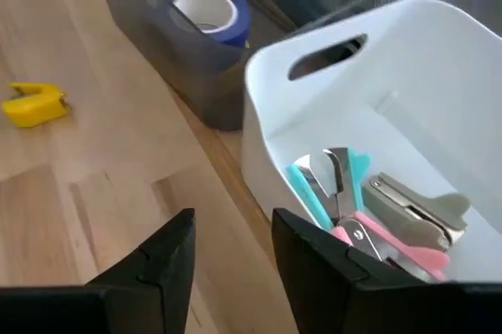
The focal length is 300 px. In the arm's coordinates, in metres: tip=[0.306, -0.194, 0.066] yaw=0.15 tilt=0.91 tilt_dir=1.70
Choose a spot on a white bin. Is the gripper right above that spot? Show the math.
White bin: pixel (401, 104)
Going straight down, the gripper lands at: (224, 270)
Offset right in the picture ≈ 0.127 m
Offset up in the picture ≈ 0.110 m
Picture right, in the arm's axes = (cos(yaw), sin(yaw)) = (cos(0.15), sin(0.15)) = (0.989, 0.149)
Picture up, in the arm's axes = (-sin(yaw), cos(yaw)) = (-0.149, 0.989)
Move = offset right * picture right + offset up * picture up = 0.127 * (0.989, 0.149) + 0.110 * (-0.149, 0.989) = (0.109, 0.128) m
New position = tip + move = (0.306, -0.194) + (0.109, 0.128) = (0.415, -0.066) m
Distance to move = sqrt(0.109^2 + 0.128^2) = 0.168 m
Lined up (within 0.02 m)? 0.168 >= 0.02, so no
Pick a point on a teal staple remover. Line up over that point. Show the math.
Teal staple remover: pixel (351, 163)
Going straight down, the gripper lands at: (224, 270)
Offset right in the picture ≈ 0.075 m
Offset up in the picture ≈ 0.055 m
Picture right, in the arm's axes = (cos(yaw), sin(yaw)) = (cos(0.15), sin(0.15)) = (0.989, 0.149)
Picture up, in the arm's axes = (-sin(yaw), cos(yaw)) = (-0.149, 0.989)
Move = offset right * picture right + offset up * picture up = 0.075 * (0.989, 0.149) + 0.055 * (-0.149, 0.989) = (0.066, 0.066) m
New position = tip + move = (0.306, -0.194) + (0.066, 0.066) = (0.372, -0.128) m
Distance to move = sqrt(0.066^2 + 0.066^2) = 0.093 m
Lined up already (within 0.02 m)? 0.093 >= 0.02, so no
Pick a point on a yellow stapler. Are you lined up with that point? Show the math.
Yellow stapler: pixel (38, 105)
Going straight down, the gripper lands at: (224, 270)
Offset right in the picture ≈ -0.126 m
Offset up in the picture ≈ 0.100 m
Picture right, in the arm's axes = (cos(yaw), sin(yaw)) = (cos(0.15), sin(0.15)) = (0.989, 0.149)
Picture up, in the arm's axes = (-sin(yaw), cos(yaw)) = (-0.149, 0.989)
Move = offset right * picture right + offset up * picture up = -0.126 * (0.989, 0.149) + 0.100 * (-0.149, 0.989) = (-0.140, 0.080) m
New position = tip + move = (0.306, -0.194) + (-0.140, 0.080) = (0.166, -0.114) m
Distance to move = sqrt((-0.140)^2 + 0.080^2) = 0.161 m
Lined up (within 0.02 m)? 0.161 >= 0.02, so no
